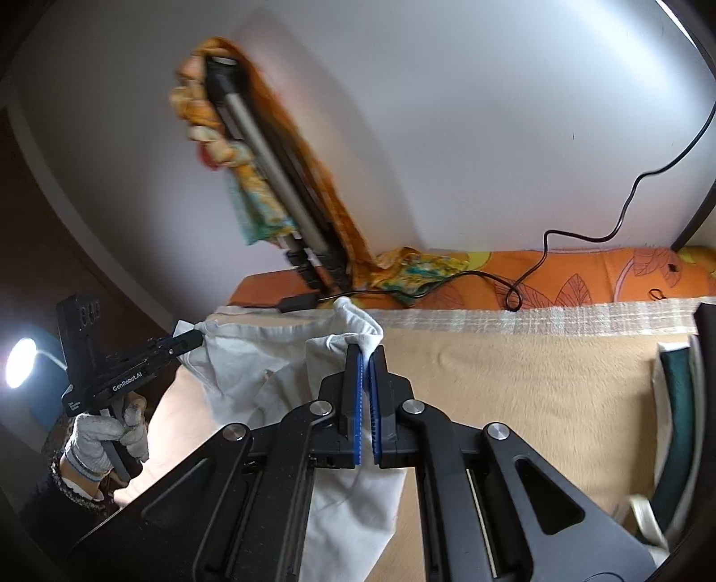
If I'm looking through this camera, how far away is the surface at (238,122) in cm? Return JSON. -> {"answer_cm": 20.5}
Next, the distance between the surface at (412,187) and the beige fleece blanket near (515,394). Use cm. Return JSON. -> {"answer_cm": 21.2}
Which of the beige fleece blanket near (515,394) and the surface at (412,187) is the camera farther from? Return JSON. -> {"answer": "surface at (412,187)"}
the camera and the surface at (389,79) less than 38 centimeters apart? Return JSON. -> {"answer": true}
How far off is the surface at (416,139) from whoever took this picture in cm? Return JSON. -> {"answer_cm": 22.1}
